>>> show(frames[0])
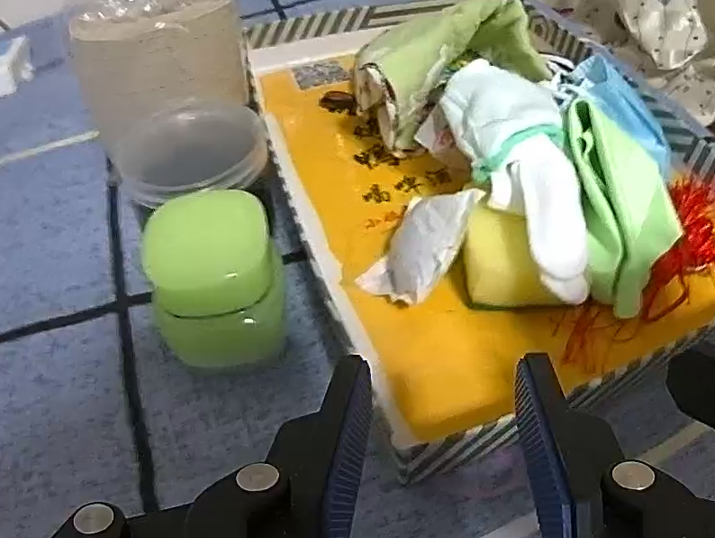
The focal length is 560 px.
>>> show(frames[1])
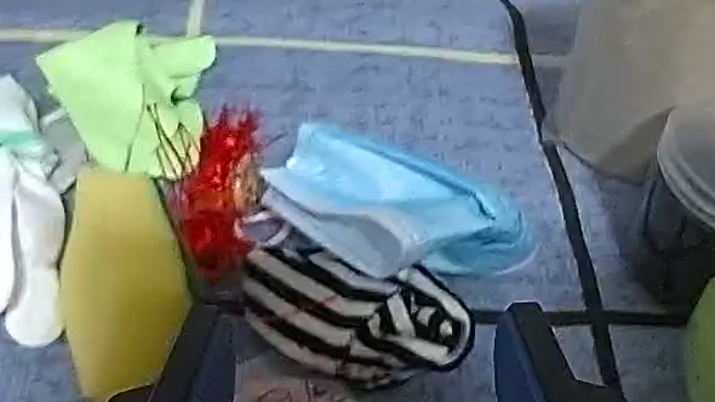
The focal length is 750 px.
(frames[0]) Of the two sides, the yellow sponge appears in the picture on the right.
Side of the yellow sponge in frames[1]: left.
